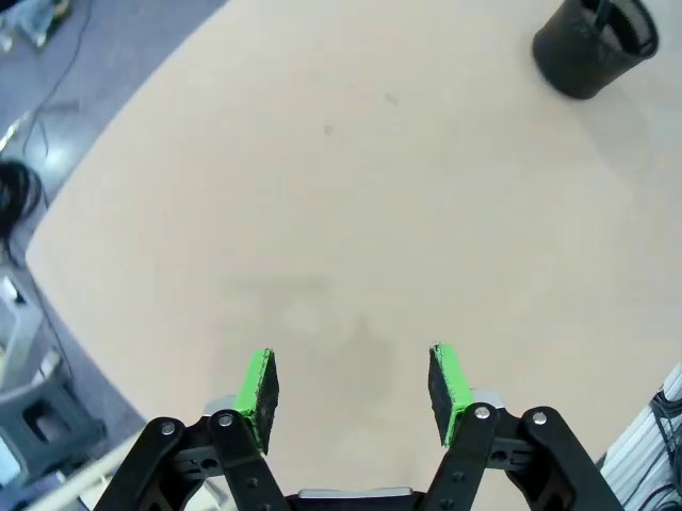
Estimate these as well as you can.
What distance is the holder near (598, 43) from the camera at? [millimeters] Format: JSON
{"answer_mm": 200}

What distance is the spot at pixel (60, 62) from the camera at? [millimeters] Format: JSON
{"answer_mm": 1158}

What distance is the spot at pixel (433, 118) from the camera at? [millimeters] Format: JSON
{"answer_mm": 294}

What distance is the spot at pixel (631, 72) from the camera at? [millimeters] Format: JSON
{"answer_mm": 281}

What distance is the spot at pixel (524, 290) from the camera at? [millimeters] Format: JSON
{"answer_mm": 296}

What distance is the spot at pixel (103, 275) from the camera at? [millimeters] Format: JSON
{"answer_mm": 312}

